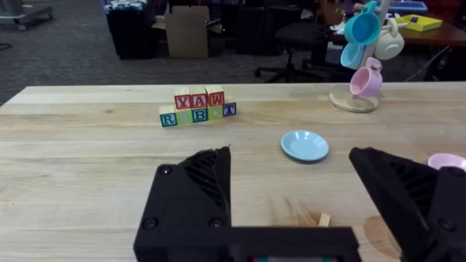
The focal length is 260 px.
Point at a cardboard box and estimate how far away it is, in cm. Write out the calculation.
Location: (185, 22)
Endpoints: (166, 32), (206, 32)
Size in pixels = 206 − 166 = 40 px
Real size ≈ 45.3 cm
Distance from the camera = focal length × real size / size in pixels = 260 × 45.3 / 40 = 294.4 cm
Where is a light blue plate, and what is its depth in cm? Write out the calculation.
Location: (304, 145)
Endpoints: (281, 145), (328, 145)
Size in pixels = 328 − 281 = 47 px
Real size ≈ 7.9 cm
Distance from the camera = focal length × real size / size in pixels = 260 × 7.9 / 47 = 43.7 cm
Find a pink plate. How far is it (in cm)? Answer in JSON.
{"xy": [439, 160], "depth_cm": 42.2}
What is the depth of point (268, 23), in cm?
222.1
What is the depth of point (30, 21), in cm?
452.0
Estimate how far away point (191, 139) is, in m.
0.48
